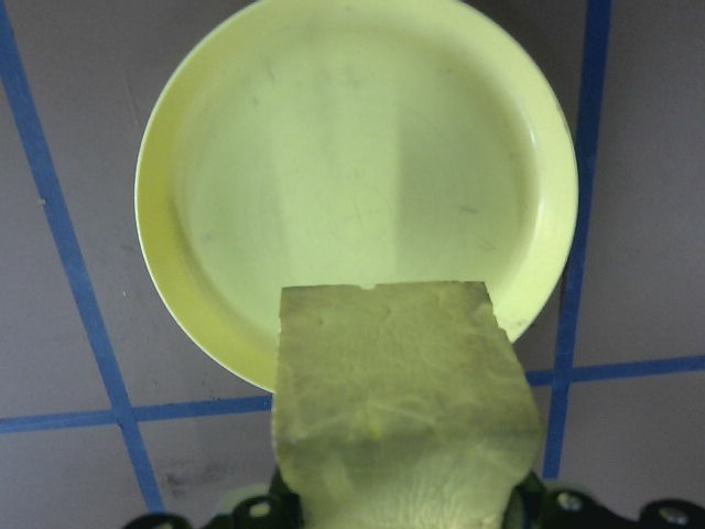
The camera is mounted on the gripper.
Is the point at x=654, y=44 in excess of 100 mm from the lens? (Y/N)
Y
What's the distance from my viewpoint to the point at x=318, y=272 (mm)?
260
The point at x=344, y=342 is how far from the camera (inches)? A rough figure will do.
5
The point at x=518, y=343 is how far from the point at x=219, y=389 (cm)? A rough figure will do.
17
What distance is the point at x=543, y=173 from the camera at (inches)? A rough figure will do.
9
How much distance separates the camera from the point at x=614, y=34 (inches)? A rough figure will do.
9
